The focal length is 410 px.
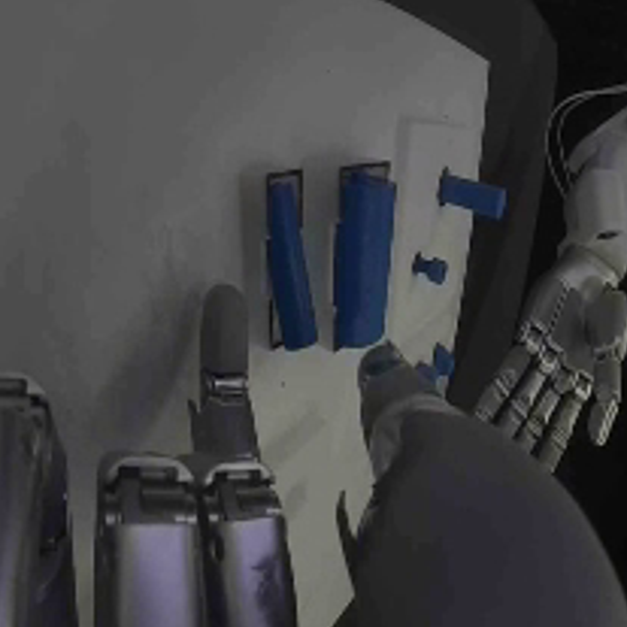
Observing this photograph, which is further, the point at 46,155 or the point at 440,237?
the point at 440,237

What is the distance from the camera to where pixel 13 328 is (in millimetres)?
95

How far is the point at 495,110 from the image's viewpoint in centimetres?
36.9

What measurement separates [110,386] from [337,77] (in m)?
0.14

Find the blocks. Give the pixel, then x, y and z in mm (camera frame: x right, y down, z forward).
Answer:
(361,255), at (21, -20, 176)

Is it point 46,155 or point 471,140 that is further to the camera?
point 471,140

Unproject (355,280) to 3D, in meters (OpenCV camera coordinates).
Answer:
(0.019, -0.012, 0.180)

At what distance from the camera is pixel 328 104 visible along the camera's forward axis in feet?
0.59

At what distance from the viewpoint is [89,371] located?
0.12 metres

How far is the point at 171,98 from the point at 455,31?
238 millimetres

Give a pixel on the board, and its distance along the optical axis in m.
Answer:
(68, 143), 0.100 m

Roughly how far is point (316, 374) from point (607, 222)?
309 mm

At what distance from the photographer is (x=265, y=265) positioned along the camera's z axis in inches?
6.67

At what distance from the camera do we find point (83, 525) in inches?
4.71

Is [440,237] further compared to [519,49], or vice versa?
[519,49]

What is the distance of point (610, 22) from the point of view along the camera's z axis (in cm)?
101.0

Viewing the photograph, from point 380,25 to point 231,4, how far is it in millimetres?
98

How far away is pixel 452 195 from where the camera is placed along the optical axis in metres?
0.27

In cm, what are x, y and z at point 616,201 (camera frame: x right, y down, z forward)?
(28.3, -9.7, 32.7)
